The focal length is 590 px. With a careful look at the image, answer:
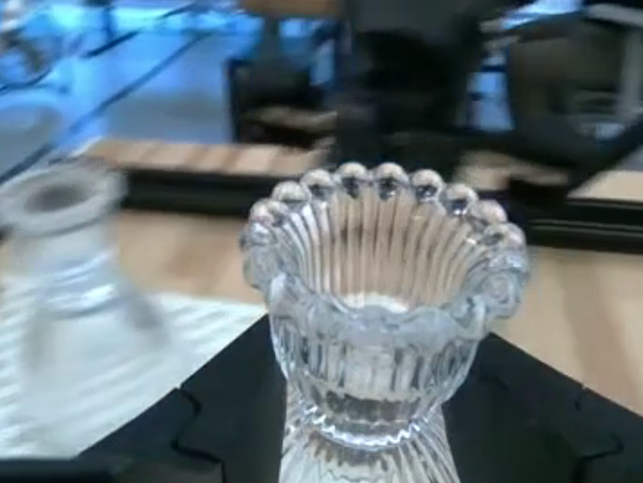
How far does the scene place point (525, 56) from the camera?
230.2 cm

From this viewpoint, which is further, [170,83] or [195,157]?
[170,83]

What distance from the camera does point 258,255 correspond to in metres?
0.09

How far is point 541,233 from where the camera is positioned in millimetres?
597

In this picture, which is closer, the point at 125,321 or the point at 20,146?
the point at 125,321

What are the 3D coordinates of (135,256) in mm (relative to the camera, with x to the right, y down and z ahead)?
(-188, 16, 586)

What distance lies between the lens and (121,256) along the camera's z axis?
1.921 feet

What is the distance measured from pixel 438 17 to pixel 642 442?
24.5cm

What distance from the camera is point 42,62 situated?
3.80m

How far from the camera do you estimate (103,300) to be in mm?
213

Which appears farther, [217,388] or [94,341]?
[94,341]

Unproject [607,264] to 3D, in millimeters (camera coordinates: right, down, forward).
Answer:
(282, 22, 578)

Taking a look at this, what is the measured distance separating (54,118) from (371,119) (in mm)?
3467

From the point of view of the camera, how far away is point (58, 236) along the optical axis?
0.19 meters

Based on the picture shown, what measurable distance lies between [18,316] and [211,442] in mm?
269

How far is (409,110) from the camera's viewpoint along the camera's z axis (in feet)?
1.00

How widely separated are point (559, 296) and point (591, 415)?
50.0 cm
